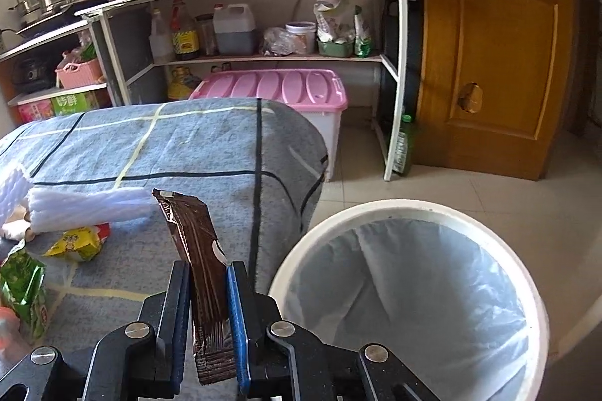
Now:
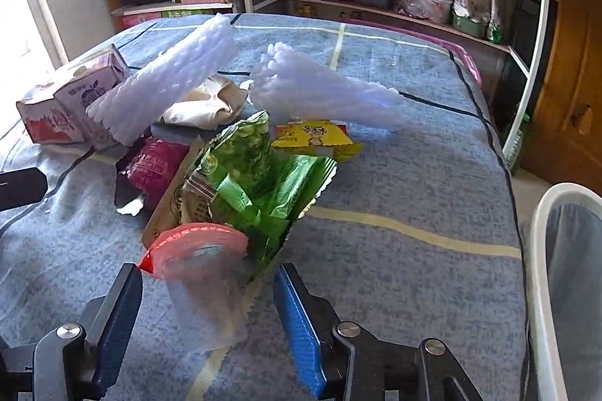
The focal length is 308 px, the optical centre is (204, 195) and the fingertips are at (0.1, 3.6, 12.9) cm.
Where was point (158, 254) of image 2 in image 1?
out of view
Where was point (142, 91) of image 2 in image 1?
out of view
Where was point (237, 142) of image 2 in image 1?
[11, 262]
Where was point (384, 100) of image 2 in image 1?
[129, 198]
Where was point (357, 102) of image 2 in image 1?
[101, 209]
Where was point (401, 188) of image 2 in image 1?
[136, 266]
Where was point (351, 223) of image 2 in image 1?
[97, 297]
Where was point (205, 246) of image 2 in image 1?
out of view
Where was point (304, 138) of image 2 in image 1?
[63, 245]
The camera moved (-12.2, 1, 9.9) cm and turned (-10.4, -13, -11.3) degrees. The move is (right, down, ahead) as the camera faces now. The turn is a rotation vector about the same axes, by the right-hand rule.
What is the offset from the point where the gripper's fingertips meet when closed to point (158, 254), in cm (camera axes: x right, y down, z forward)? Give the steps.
Same point in image 1: out of view, so can't triangulate
Depth ≈ 11.1 cm
Right of the camera = (x − centre x) × depth / focal length = (158 − 204) × 11.1 / 308 = -1.7 cm
Down from the camera = (y − centre y) × depth / focal length = (254 − 195) × 11.1 / 308 = 2.1 cm
From the fingertips = (right, down, depth) − fingertips = (-1.7, 2.1, 11.1) − (0.1, 3.6, 12.9) = (-1.8, -1.5, -1.8) cm
Would the fingertips close on that exact spot? no
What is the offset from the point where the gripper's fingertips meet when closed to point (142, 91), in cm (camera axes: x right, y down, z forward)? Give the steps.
Same point in image 1: out of view, so can't triangulate
Depth ≈ 17.9 cm
Right of the camera ≈ -3.8 cm
Down from the camera ≈ -6.4 cm
From the fingertips = (right, down, depth) − fingertips = (-3.8, -6.4, 17.9) − (0.1, 3.6, 12.9) = (-3.9, -10.0, 5.0) cm
Would the fingertips close on that exact spot? no
